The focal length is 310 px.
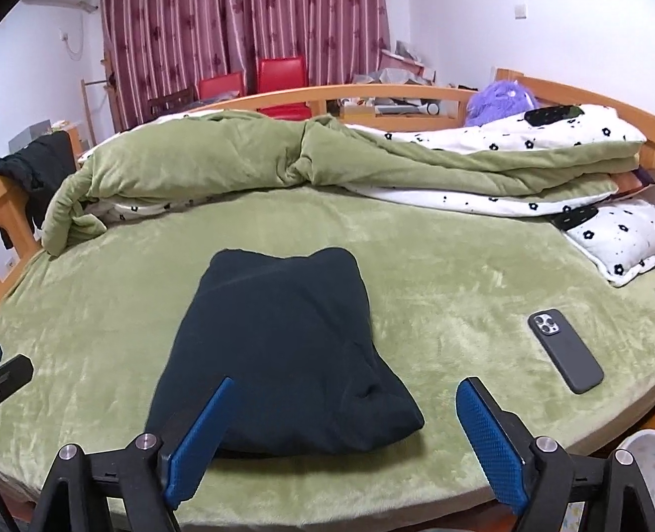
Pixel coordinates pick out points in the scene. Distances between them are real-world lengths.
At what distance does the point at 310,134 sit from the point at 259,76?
160.5 centimetres

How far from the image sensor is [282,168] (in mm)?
815

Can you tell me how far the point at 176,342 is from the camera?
32.4cm

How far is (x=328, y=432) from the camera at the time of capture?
0.772 feet

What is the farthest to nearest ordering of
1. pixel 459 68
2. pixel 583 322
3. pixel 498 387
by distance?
pixel 459 68 > pixel 583 322 > pixel 498 387

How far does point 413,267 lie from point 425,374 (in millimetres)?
214

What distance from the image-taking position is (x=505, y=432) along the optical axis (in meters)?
0.069

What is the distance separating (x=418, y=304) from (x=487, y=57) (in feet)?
5.127

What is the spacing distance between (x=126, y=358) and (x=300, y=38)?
2.473 metres

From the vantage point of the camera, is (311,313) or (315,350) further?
(311,313)

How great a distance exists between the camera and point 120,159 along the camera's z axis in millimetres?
711

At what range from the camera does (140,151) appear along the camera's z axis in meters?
0.717

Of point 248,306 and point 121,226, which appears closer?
point 248,306

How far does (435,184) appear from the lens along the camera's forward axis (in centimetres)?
68.2

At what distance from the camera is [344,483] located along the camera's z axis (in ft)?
0.799

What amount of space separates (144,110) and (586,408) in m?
2.940

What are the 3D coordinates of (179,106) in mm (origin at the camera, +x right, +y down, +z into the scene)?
(-1181, -1291, 2010)

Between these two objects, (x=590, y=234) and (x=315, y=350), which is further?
(x=590, y=234)

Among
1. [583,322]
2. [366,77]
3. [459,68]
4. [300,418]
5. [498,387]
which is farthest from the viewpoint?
[366,77]

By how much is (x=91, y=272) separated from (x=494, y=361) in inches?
34.26

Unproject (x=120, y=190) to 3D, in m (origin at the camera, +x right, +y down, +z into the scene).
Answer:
(-0.605, -0.234, 0.734)

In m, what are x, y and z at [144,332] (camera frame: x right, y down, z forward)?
(-0.302, 0.100, 0.430)

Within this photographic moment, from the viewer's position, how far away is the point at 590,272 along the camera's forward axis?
17.71 inches
